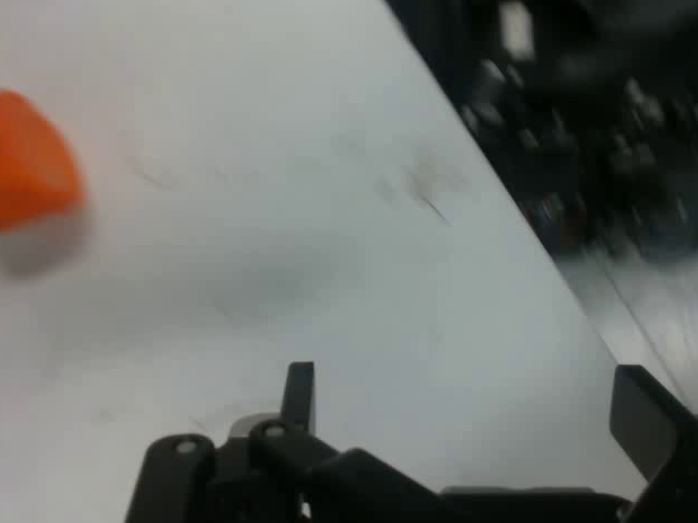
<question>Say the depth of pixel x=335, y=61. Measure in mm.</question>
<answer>352</answer>
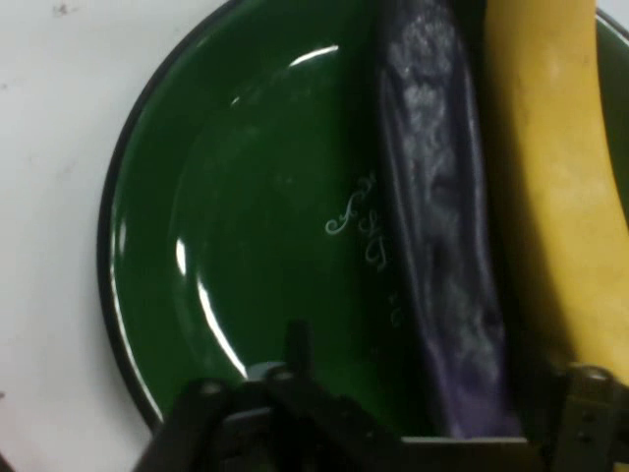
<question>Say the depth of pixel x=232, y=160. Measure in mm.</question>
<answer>244</answer>
